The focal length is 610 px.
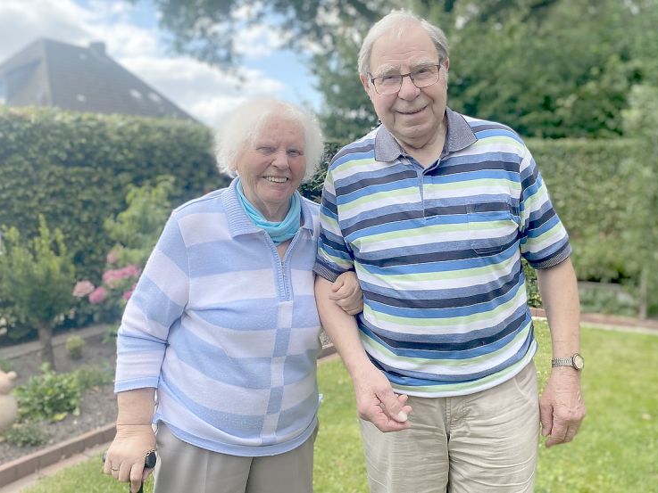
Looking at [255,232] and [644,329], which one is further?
[644,329]

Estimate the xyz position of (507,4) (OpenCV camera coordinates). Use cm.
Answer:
(415, -565, 1405)

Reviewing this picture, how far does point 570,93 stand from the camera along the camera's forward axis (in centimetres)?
1152

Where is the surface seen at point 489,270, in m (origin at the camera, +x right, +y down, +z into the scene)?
(0.39, 0.06, 1.45)

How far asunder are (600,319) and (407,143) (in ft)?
20.3

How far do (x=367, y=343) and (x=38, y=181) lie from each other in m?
5.27

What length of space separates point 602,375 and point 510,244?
13.1ft

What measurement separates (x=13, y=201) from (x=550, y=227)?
213 inches

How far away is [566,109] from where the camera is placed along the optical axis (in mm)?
11121

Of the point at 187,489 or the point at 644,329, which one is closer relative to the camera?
the point at 187,489

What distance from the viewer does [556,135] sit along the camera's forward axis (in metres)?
11.4

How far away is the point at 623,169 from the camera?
697 centimetres

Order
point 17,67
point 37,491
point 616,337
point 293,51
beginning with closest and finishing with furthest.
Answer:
1. point 37,491
2. point 616,337
3. point 293,51
4. point 17,67

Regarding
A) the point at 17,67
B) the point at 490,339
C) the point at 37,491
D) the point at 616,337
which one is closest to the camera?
the point at 490,339

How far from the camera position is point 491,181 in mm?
1458

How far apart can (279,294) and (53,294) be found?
3824 millimetres

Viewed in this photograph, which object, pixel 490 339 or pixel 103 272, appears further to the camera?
pixel 103 272

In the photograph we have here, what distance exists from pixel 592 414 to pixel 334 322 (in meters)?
3.25

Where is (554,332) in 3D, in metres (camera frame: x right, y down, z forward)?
(0.60, 0.23, 1.60)

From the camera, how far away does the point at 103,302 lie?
5.99m

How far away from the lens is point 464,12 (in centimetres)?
1191

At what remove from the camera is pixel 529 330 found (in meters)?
1.64

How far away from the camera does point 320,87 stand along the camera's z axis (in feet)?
30.5
